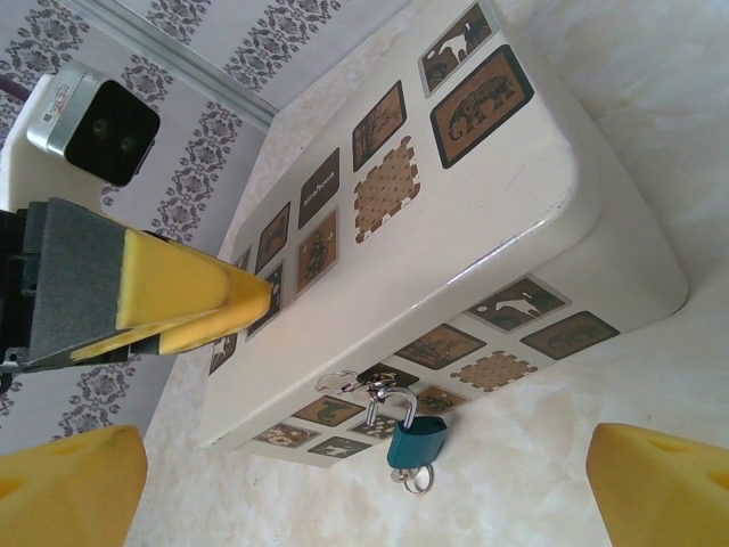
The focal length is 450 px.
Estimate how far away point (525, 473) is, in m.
0.185
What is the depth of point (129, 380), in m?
0.708
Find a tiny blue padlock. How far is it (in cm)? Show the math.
Location: (416, 445)
Edge pixels: (416, 417), (416, 467)
Size in the image = 467 − 417 = 50 px
Actual size ≈ 2.4 cm
Distance from the camera = focal length × actual size / size in the image = 450 × 2.4 / 50 = 21.6 cm
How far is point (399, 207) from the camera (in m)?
0.177
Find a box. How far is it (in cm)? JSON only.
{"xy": [459, 238], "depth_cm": 14.2}
